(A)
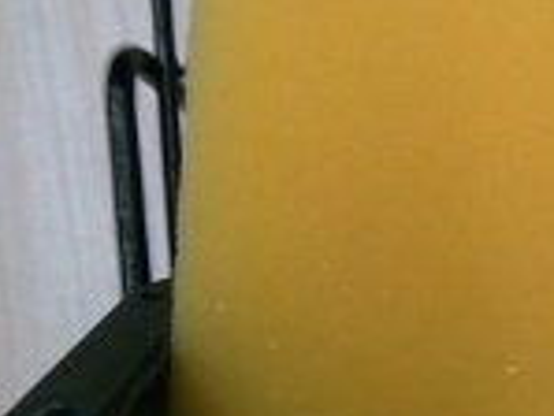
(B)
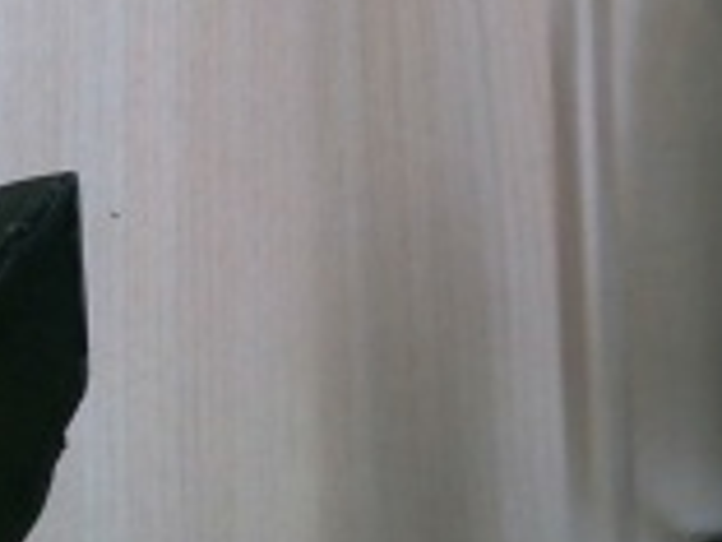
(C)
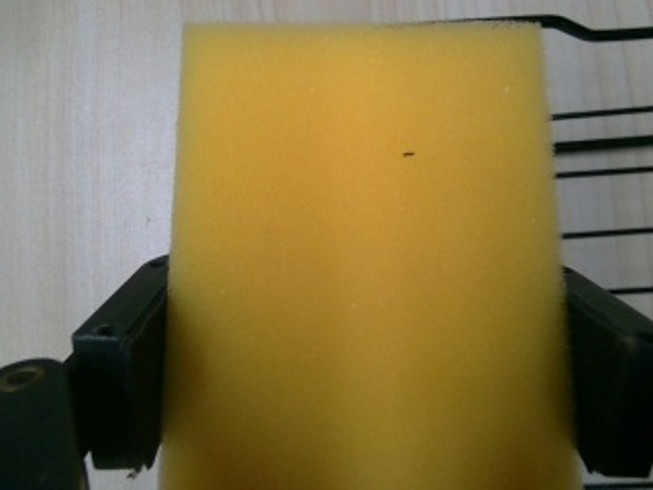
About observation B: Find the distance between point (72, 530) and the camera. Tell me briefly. Approximately 6.8 inches.
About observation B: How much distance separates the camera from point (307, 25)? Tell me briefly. 6.8 inches from the camera.
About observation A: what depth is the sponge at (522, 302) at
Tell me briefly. Roughly 2.5 inches from the viewpoint.
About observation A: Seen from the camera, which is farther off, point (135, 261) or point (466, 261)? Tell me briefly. Looks like point (135, 261).
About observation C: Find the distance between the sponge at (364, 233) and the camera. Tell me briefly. Depth: 2.6 inches.
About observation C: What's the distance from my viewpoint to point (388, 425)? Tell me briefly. Somewhere near 2.5 inches.
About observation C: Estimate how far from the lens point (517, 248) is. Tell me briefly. Roughly 2.7 inches.
